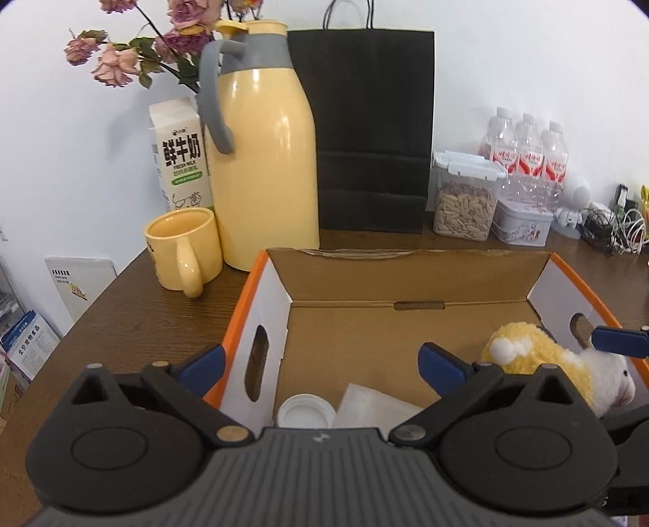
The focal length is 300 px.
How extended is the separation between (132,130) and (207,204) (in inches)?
13.37

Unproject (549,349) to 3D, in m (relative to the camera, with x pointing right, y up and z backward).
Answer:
(0.151, -0.052, -0.154)

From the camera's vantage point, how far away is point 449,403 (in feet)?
0.231

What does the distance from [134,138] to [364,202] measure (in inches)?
21.46

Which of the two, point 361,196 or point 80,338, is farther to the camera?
point 361,196

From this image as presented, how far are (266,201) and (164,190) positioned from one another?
203 mm

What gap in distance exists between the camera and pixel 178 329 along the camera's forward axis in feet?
0.980

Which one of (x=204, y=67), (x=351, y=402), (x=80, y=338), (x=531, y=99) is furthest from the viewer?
(x=531, y=99)

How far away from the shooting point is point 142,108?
514 mm

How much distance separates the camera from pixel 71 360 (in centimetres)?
24.5

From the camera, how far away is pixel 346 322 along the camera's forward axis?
0.304m

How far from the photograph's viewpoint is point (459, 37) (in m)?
0.386

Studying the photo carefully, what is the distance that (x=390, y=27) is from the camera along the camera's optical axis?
39.9 cm

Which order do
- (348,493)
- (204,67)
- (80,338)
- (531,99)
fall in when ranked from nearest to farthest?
(348,493) < (204,67) < (80,338) < (531,99)

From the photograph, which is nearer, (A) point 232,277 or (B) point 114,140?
(A) point 232,277

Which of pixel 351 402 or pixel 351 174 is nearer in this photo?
pixel 351 402

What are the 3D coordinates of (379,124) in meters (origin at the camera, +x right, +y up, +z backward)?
(0.085, 0.218, -0.406)

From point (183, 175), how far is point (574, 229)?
780 mm

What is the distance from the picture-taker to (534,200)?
46.9 cm

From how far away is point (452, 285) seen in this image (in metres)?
0.309

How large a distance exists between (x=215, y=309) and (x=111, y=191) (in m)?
0.579

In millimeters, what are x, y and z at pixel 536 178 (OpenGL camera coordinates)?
(411, 177, -456)

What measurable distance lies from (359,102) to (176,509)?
47.0 centimetres
